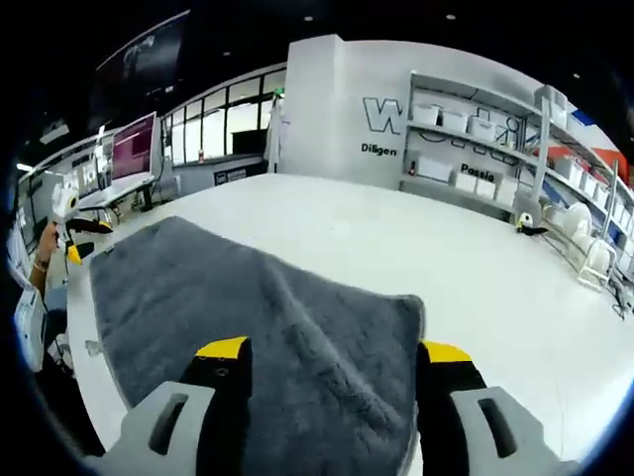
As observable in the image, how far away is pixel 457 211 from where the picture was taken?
77.8cm

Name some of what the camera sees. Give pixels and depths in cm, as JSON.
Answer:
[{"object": "tabletop", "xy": [416, 238], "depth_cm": 49.3}, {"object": "towel", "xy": [248, 317], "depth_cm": 23.7}]

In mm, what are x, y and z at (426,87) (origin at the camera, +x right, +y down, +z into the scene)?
(1153, -1873, 1726)

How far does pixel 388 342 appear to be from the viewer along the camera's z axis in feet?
0.706

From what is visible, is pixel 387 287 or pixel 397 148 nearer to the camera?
pixel 387 287

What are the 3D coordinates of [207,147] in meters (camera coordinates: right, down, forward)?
(-2.978, -2.462, 4.110)

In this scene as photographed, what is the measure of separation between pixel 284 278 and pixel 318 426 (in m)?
0.213

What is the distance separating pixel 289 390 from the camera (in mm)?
162

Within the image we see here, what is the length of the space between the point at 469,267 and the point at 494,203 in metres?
1.986

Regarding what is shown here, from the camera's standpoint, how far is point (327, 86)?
2139mm

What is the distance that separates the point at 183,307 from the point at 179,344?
2.57 inches

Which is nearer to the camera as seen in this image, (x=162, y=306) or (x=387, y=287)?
(x=162, y=306)

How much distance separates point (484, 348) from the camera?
0.656 feet

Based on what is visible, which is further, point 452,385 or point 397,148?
point 397,148

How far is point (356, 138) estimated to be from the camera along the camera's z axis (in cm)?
244.6

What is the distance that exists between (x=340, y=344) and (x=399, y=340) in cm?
7.0

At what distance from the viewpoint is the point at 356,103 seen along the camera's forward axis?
222.6 cm

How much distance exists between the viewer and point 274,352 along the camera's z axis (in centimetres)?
19.8
